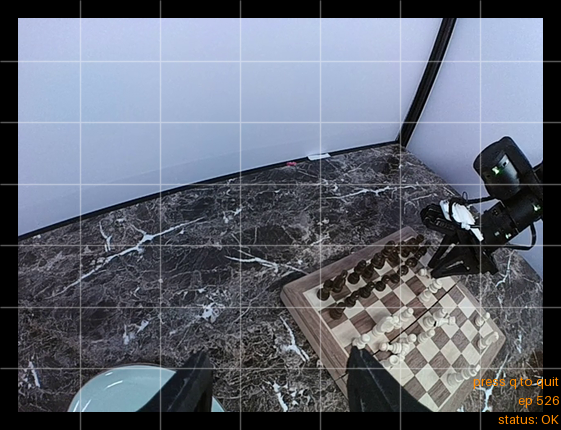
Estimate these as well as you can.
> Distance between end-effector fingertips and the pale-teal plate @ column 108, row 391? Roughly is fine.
Roughly 28 centimetres
